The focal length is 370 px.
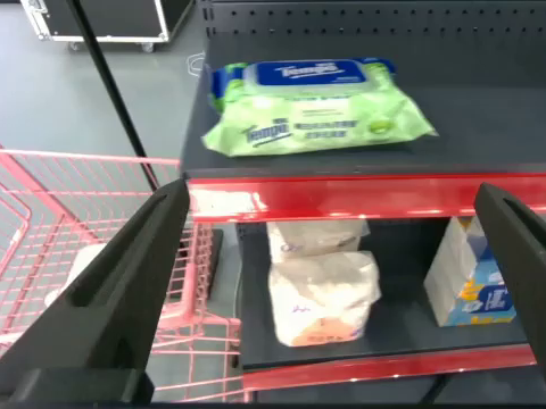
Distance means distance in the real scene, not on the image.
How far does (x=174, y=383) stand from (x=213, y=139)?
96.0 cm

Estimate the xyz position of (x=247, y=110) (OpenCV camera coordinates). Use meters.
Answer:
(-0.020, -0.074, 0.302)

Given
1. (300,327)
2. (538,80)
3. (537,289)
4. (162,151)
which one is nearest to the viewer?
(537,289)

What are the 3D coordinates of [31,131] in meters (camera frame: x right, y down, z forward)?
(-1.208, -0.366, 1.982)

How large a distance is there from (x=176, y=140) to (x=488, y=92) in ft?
5.462

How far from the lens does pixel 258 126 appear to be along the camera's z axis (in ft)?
1.014

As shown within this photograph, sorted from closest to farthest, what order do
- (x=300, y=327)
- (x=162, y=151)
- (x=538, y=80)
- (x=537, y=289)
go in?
(x=537, y=289), (x=538, y=80), (x=300, y=327), (x=162, y=151)

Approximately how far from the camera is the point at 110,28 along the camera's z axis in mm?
2344

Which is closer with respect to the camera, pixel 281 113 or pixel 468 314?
pixel 281 113

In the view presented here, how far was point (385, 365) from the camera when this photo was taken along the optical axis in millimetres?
619

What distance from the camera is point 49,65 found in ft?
7.870

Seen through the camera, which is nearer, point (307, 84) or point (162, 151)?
point (307, 84)

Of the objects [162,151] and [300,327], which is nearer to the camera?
[300,327]

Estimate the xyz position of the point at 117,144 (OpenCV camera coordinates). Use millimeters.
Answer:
(-752, -289, 1890)

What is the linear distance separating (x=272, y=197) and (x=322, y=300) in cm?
27.2

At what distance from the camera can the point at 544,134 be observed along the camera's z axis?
1.152ft

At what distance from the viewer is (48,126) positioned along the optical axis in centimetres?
200.2

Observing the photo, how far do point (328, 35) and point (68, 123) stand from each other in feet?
6.180

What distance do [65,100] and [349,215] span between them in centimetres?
226.8

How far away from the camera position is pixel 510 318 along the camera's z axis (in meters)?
0.636

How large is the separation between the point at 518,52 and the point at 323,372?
1.849 feet

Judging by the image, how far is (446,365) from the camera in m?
0.633

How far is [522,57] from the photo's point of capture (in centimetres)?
47.3
